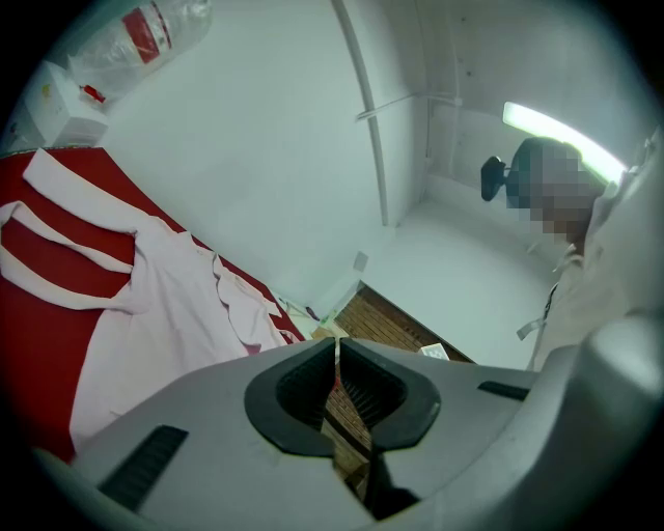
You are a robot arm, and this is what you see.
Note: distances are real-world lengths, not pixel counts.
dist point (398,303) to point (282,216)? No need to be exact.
Close to 1.4 m.
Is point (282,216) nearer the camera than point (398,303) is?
Yes.
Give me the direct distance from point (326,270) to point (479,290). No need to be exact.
About 1.7 m apart.
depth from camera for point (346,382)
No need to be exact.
Estimated at 0.1 m.
